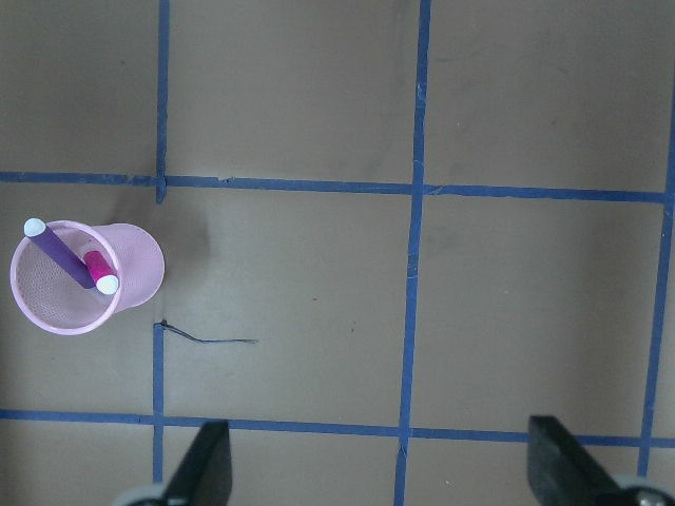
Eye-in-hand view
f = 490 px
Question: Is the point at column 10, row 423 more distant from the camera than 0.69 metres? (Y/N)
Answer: N.

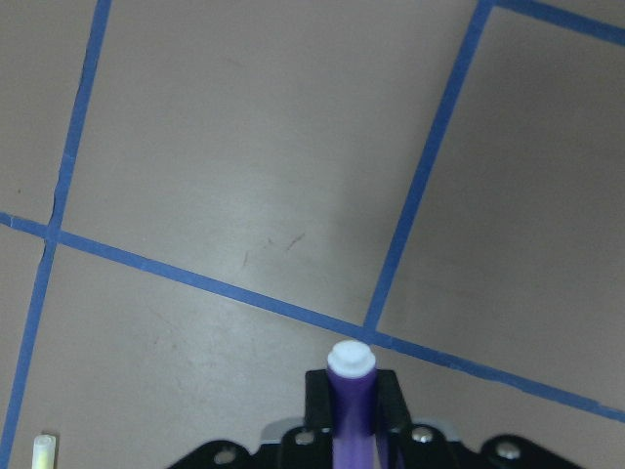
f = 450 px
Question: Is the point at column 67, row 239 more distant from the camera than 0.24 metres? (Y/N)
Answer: Y.

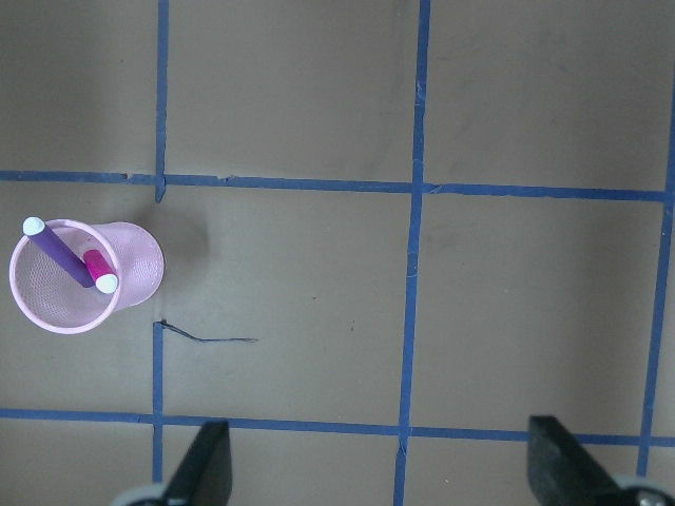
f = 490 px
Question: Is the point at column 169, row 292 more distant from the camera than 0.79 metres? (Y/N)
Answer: N.

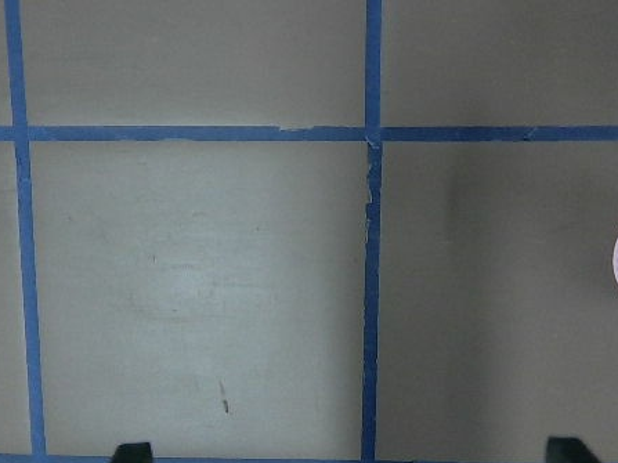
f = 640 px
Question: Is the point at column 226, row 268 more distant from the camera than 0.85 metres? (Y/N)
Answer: N.

